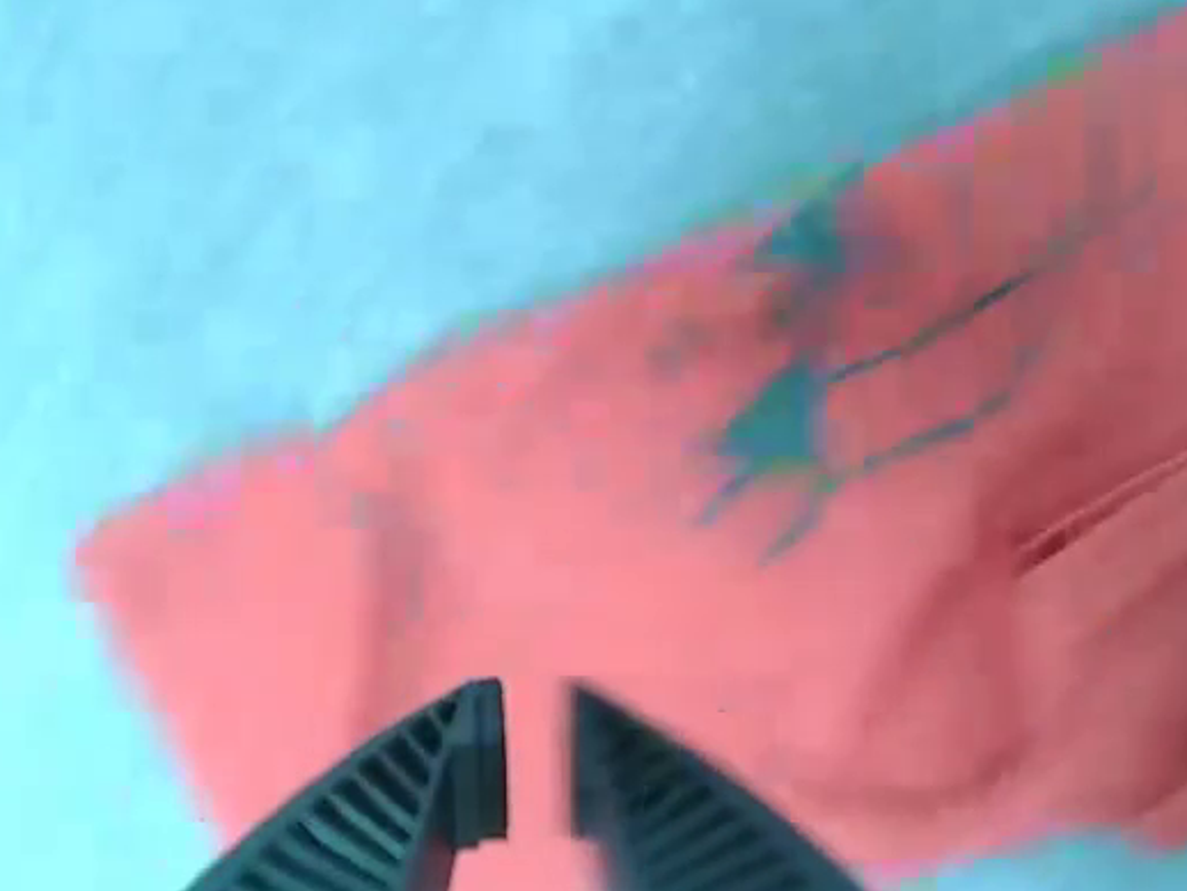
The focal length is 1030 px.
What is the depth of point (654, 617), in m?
0.238
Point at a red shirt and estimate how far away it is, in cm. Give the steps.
Location: (869, 550)
Endpoints: (670, 250), (949, 856)
Size in the image = sqrt((949 - 670)^2 + (856 - 250)^2) = 667 px
Actual size: about 14.7 cm
Distance from the camera = focal length * actual size / size in the image = 1030 * 14.7 / 667 = 22.7 cm
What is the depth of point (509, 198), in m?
0.243
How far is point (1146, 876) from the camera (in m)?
0.215
